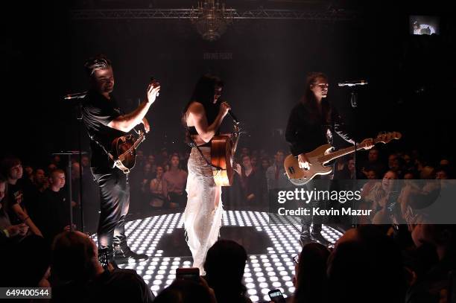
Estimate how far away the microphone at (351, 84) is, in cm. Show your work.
Edges: (337, 84), (368, 83)
Real span parallel to the image plane ≈ 37.5 cm
Span in pixels = √((368 - 337)² + (84 - 83)²) = 31 px
Focal length ≈ 360 px
Distance from the camera = focal length · real span / span in pixels = 360 · 37.5 / 31 = 435.5 cm
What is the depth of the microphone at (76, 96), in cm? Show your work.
Edges: (63, 98), (86, 94)
Real span parallel to the image plane ≈ 23.7 cm
Span in pixels = √((86 - 63)² + (98 - 94)²) = 23 px
Distance from the camera = focal length · real span / span in pixels = 360 · 23.7 / 23 = 371.0 cm
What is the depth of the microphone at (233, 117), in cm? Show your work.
Edges: (229, 109), (238, 124)
Real span parallel to the image plane ≈ 18.7 cm
Span in pixels = √((238 - 229)² + (124 - 109)²) = 17 px
Distance from the camera = focal length · real span / span in pixels = 360 · 18.7 / 17 = 396.0 cm
